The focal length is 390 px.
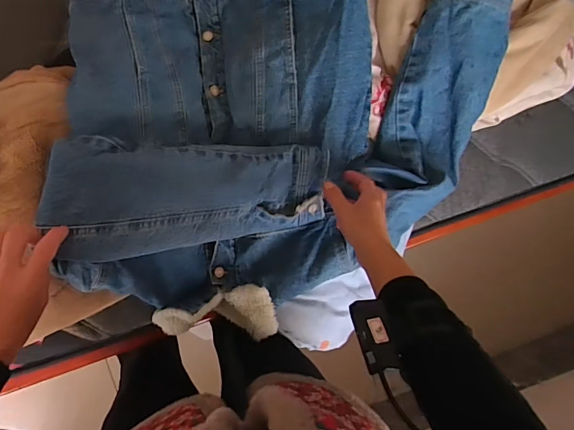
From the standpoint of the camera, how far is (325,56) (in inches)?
22.67

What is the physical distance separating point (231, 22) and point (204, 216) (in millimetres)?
323

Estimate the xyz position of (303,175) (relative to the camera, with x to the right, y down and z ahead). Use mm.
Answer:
(20, -62, 594)

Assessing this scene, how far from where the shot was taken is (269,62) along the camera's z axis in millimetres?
587

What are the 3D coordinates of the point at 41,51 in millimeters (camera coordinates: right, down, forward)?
(-459, -306, 648)

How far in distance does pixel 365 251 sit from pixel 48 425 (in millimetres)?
1173

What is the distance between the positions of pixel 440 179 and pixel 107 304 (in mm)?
555

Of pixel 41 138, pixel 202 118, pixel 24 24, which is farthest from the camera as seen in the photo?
pixel 24 24

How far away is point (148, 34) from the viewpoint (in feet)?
1.818

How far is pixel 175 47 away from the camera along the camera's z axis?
0.572 m

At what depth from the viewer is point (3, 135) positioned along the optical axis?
1.483 ft

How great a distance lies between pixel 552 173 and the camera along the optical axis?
3.172ft

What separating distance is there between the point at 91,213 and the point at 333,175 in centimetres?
36.9

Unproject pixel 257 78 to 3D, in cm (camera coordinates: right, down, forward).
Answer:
(-4.7, -21.1, 58.7)

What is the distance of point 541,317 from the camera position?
1.501m

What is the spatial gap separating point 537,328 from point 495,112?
40.75 inches

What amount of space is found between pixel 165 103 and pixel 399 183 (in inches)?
14.86

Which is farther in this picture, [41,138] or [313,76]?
[313,76]

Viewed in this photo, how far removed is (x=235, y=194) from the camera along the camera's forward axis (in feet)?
1.779

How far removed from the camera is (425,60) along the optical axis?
2.020ft

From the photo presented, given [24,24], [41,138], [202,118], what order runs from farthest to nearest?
[24,24] → [202,118] → [41,138]

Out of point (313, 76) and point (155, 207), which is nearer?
point (155, 207)

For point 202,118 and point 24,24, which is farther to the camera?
point 24,24
